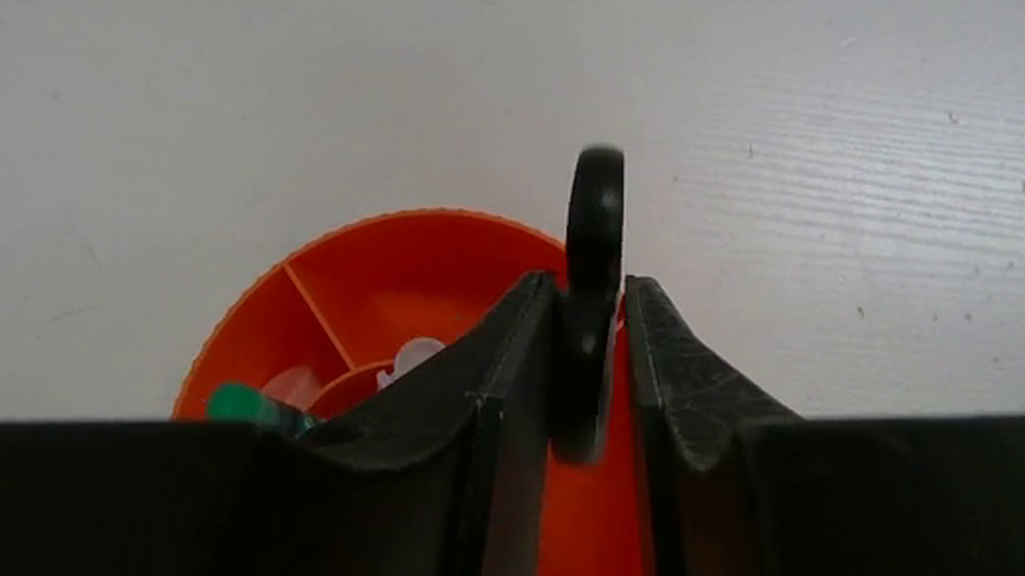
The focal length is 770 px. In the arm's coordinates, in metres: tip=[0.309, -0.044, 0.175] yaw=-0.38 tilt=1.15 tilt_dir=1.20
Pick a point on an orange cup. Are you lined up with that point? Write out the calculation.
Orange cup: at (309, 337)
Where the gripper would land, going straight down: (589, 289)
Offset right in the picture ≈ -0.097 m
Offset up in the picture ≈ 0.000 m
Picture right, in the arm's axes = (cos(yaw), sin(yaw)) = (cos(-0.38), sin(-0.38)) = (0.929, -0.371)
Picture up, in the arm's axes = (-sin(yaw), cos(yaw)) = (0.371, 0.929)
Move = offset right × picture right + offset up × picture up = -0.097 × (0.929, -0.371) + 0.000 × (0.371, 0.929) = (-0.090, 0.036) m
Target = tip + move = (0.309, -0.044) + (-0.090, 0.036) = (0.219, -0.008) m
Length of the move = √((-0.090)² + 0.036²) = 0.097 m
Lined up (within 0.02 m)? 0.097 ≥ 0.02, so no
